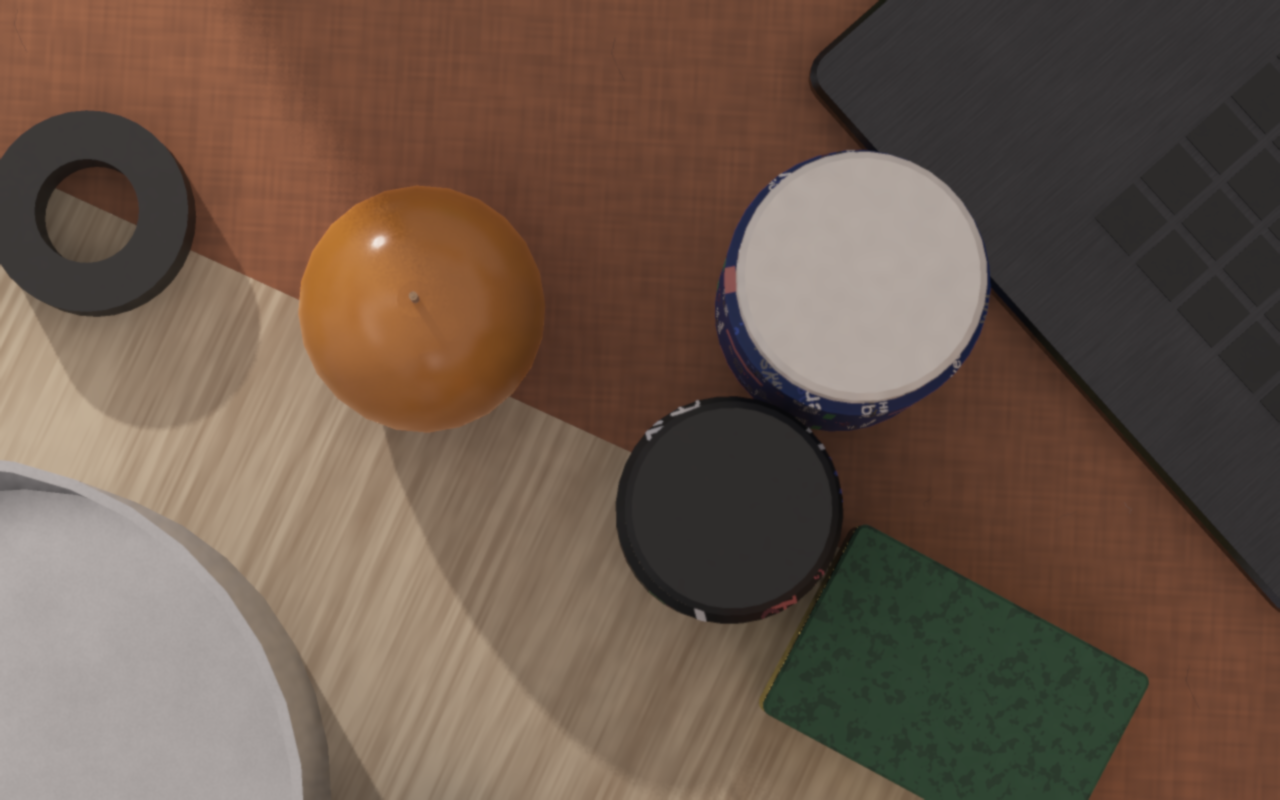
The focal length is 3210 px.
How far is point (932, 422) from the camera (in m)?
1.000
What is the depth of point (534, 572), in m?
0.996
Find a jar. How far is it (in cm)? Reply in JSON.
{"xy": [729, 510], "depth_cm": 89.9}
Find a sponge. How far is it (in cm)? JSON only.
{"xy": [948, 682], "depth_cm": 96.0}
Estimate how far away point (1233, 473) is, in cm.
98.8
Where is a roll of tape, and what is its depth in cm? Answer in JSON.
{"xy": [149, 241], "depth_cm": 98.3}
